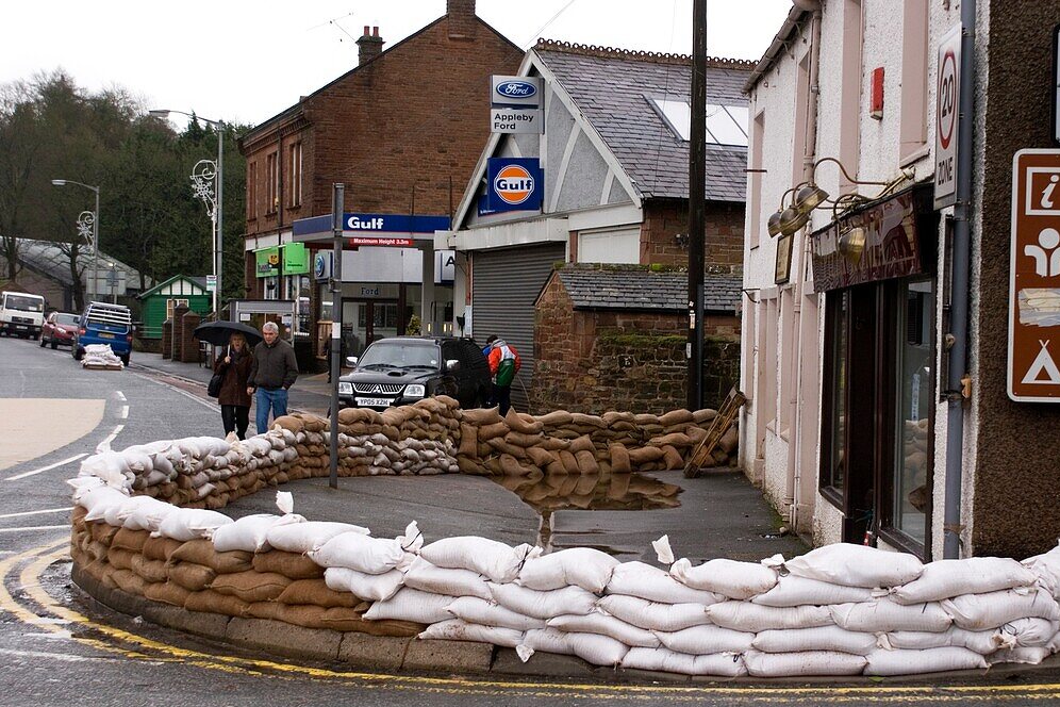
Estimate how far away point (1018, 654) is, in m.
7.180
